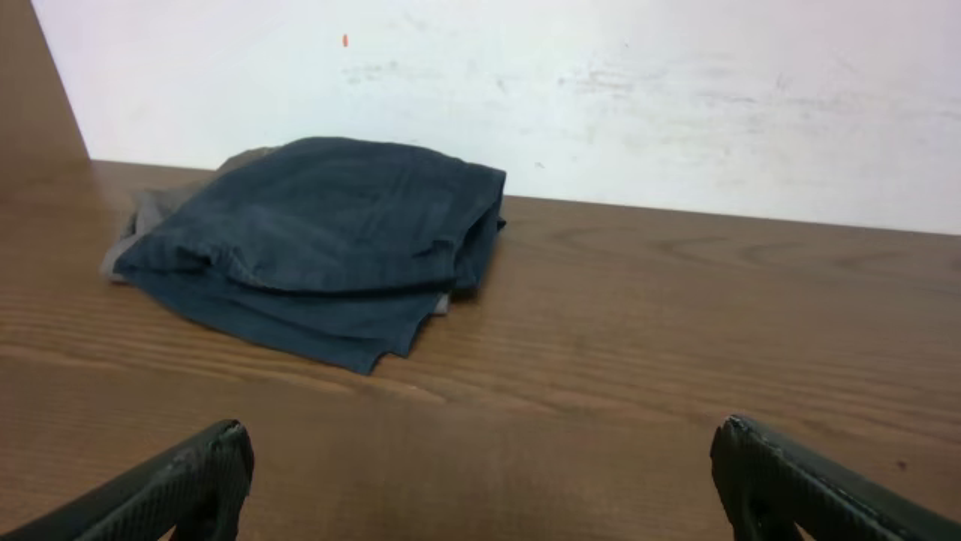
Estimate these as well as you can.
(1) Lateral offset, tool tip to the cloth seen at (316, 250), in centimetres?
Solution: Probably 12.7 centimetres left.
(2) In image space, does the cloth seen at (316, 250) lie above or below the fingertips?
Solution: The cloth seen at (316, 250) appears above the fingertips in the 2D image.
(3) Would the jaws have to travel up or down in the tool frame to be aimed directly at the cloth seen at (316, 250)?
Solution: You'd move down.
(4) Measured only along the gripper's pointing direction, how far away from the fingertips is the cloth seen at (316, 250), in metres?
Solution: Estimated 0.266 metres.
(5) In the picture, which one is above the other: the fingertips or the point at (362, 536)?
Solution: The fingertips appear above the point at (362, 536) in the picture.
